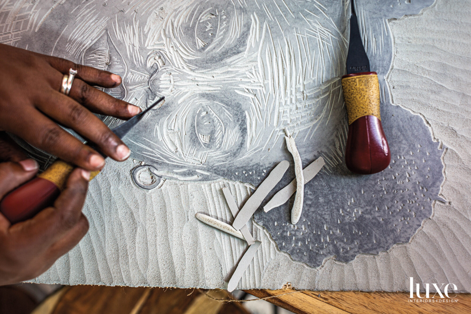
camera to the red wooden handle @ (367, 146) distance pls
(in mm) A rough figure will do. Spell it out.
Two hundred sixty-six millimetres.

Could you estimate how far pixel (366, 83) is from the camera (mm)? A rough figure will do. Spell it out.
Two hundred sixty-six millimetres.

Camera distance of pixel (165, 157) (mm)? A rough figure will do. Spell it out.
Two hundred ninety-four millimetres.

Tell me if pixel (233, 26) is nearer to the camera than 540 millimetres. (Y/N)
Y.

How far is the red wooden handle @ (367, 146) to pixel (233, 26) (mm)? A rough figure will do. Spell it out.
One hundred fifty-nine millimetres.

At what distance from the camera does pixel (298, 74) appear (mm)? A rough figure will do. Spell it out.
Two hundred ninety-one millimetres.

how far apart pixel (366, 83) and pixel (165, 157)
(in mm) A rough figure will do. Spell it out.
One hundred eighty-five millimetres.

